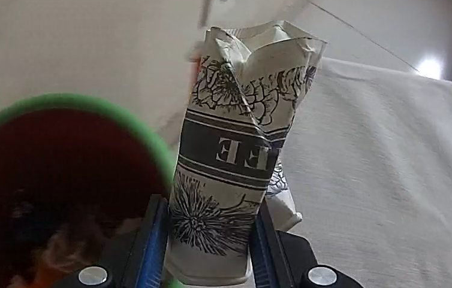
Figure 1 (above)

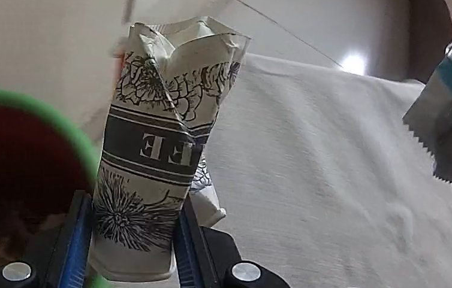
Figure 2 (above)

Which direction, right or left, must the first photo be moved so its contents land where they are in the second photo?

Left.

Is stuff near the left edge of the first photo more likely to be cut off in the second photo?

Yes.

